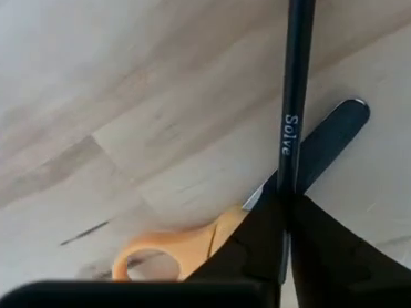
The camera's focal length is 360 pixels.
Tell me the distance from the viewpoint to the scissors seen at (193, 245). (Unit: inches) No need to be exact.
Approximately 5 in.
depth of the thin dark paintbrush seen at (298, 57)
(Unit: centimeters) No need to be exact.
Roughly 8 cm.
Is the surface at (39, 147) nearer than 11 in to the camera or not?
Yes.
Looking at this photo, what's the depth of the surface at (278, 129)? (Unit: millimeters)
It's 98 mm away.
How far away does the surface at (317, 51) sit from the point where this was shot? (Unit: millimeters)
It's roughly 85 mm from the lens.
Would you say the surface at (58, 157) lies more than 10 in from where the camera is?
No.
